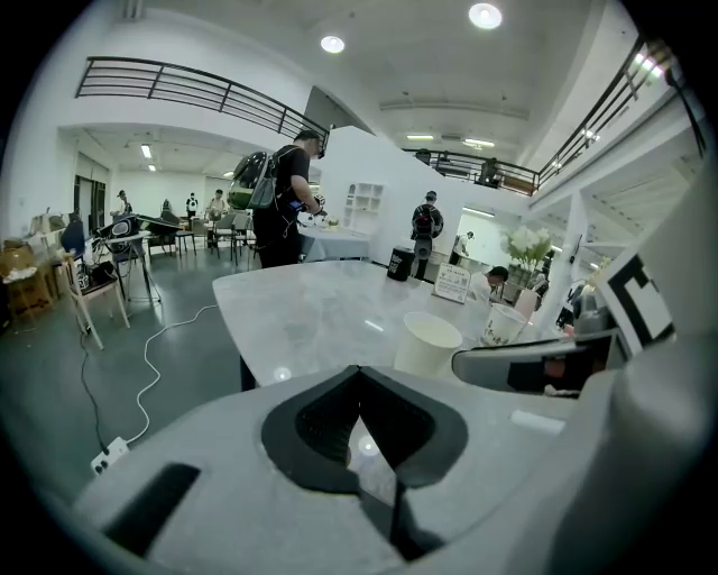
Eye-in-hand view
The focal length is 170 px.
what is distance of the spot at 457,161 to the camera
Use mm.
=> It's 3782 mm away.
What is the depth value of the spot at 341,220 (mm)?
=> I'd estimate 4042 mm.
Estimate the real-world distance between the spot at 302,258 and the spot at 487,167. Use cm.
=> Looks like 542.2 cm.
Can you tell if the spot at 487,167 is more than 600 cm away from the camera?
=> no
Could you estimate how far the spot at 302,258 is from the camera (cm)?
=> Somewhere near 126.6 cm.
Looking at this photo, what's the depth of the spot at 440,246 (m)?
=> Somewhere near 3.255 m.
